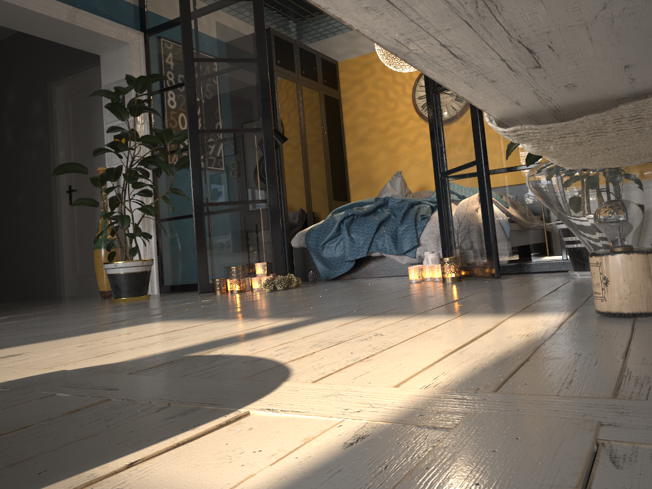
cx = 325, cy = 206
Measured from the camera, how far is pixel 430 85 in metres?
3.67

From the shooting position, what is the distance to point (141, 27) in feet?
16.9

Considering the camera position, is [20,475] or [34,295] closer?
[20,475]

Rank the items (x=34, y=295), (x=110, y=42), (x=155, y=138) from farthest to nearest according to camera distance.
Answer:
(x=34, y=295), (x=110, y=42), (x=155, y=138)

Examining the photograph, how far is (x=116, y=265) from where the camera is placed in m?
4.06

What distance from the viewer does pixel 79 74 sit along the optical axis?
5.83 meters

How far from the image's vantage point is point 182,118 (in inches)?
192

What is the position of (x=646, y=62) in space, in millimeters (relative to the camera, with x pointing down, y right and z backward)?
(-116, 260, -457)

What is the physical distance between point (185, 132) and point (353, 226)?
153 centimetres

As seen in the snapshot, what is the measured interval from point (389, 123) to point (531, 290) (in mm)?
4634

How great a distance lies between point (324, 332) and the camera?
1.60 metres

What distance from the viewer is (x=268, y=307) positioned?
8.44 ft

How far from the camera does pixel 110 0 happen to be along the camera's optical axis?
193 inches

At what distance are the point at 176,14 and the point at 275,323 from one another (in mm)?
3838

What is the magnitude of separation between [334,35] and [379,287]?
4.70 m

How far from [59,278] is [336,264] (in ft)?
10.5

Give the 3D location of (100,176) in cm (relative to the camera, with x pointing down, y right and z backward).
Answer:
(-21, -162, -406)

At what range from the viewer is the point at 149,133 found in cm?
505

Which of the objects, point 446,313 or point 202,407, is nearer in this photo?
point 202,407

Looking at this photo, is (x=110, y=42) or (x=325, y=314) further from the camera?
(x=110, y=42)

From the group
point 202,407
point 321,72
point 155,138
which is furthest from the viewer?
point 321,72

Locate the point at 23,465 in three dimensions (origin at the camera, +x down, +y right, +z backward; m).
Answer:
(0.32, -0.37, -0.68)

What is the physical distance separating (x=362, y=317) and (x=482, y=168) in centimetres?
152
